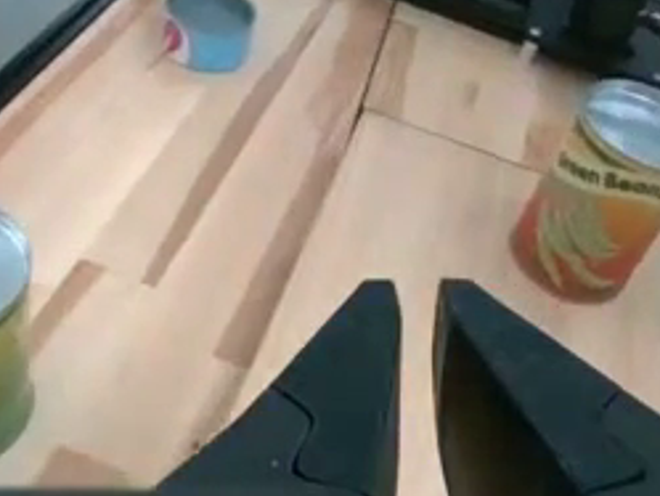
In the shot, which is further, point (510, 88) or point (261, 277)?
point (510, 88)

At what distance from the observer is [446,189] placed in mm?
527

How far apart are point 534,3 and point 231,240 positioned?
0.424 meters

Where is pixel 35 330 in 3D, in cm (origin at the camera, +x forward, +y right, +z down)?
(43.0, -14.4, 3.9)

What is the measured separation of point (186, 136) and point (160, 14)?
146mm

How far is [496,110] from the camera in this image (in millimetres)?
690

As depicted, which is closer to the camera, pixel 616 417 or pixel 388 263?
pixel 616 417

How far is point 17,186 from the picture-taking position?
0.490 meters

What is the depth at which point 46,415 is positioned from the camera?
40.3cm

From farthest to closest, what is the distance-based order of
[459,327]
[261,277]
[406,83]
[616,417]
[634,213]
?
[406,83]
[261,277]
[634,213]
[459,327]
[616,417]

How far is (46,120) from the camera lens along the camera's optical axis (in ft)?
1.745

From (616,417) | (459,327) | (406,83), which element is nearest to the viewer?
(616,417)

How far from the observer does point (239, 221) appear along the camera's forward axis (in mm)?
516

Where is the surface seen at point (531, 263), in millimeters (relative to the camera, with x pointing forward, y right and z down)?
(477, 110, 8)

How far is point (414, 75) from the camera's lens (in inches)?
27.50

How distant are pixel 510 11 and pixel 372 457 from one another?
75.7 centimetres

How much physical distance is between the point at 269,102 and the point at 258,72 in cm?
3.6

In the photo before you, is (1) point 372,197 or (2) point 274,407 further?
(1) point 372,197

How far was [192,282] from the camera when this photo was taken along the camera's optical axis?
476 mm

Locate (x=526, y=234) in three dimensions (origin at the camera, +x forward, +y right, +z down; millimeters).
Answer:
(479, 108, -8)

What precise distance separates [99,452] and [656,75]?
574mm

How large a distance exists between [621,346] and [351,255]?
15.2cm

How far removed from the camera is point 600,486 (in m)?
0.063
